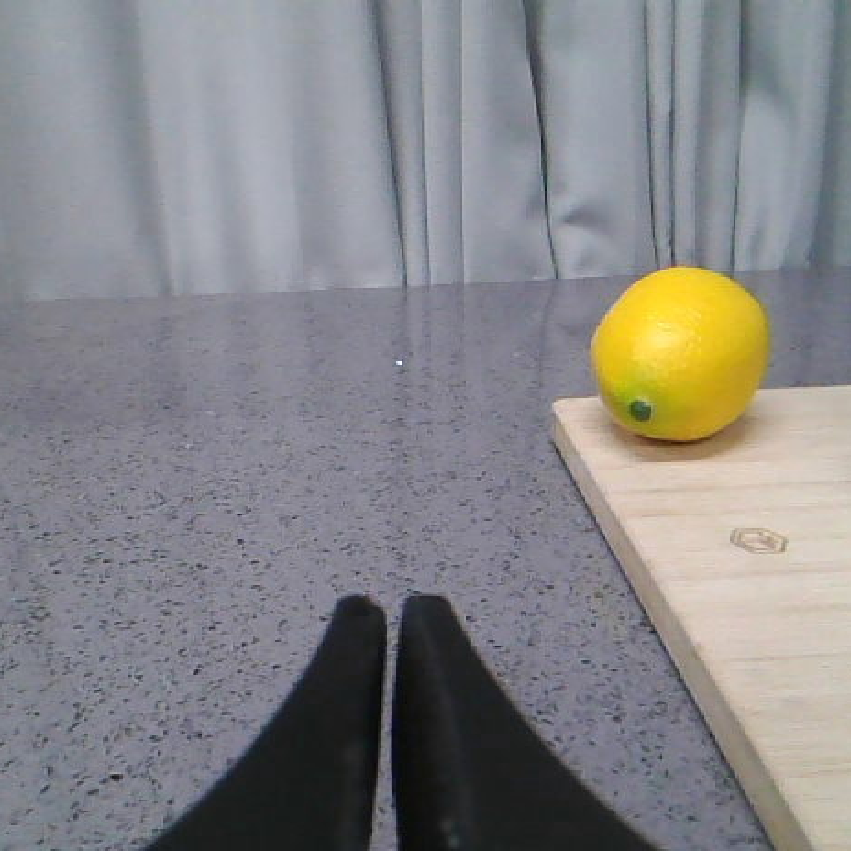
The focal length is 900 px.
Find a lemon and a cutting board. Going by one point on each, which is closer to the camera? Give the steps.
Lemon: at (679, 349), depth: about 33.9 cm
Cutting board: at (818, 631), depth: about 24.9 cm
Depths: 24.9 < 33.9
Answer: cutting board
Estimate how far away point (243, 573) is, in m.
0.326
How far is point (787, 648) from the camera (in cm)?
24.2
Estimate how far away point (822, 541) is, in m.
0.294
